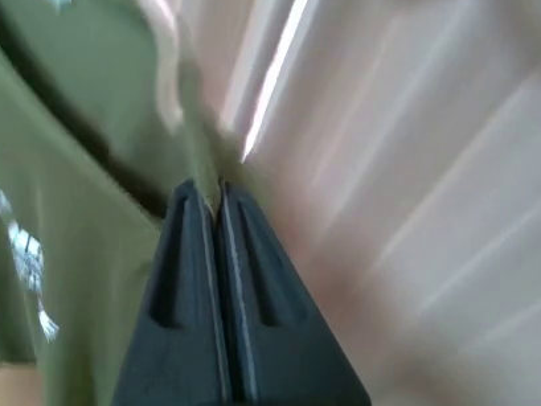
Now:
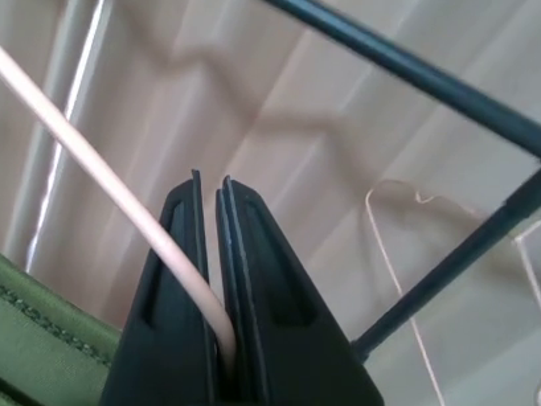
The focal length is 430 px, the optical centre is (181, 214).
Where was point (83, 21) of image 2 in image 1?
out of view
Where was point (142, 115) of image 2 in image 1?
[369, 59]
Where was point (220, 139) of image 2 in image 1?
[480, 86]
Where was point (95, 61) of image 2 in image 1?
out of view
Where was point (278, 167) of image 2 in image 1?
out of view
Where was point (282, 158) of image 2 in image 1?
out of view
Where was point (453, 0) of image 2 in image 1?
out of view
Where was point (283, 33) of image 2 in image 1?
out of view
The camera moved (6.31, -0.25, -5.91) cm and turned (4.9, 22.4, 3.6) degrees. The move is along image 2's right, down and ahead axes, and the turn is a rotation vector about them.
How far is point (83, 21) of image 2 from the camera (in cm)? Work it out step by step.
Same point in image 1: out of view, so can't triangulate
Estimated depth ≈ 64.8 cm
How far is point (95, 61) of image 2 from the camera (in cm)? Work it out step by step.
Same point in image 1: out of view, so can't triangulate
Estimated depth ≈ 66.5 cm
